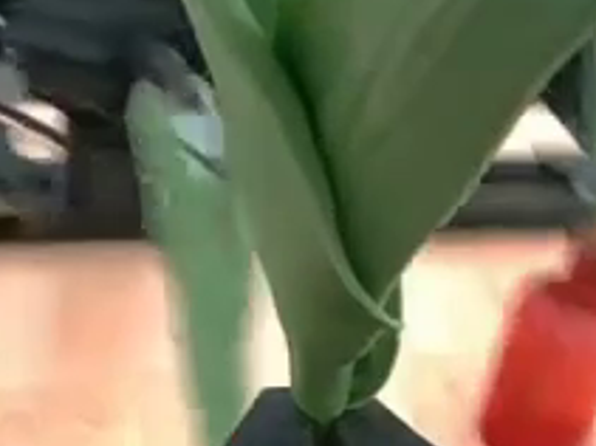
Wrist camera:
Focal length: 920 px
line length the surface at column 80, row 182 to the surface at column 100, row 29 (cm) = 11.1
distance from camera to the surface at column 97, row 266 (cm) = 56.6
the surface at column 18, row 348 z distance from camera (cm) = 49.9
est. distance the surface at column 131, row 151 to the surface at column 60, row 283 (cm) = 9.2
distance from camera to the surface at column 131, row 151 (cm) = 56.1
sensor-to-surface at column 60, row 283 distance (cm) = 54.6
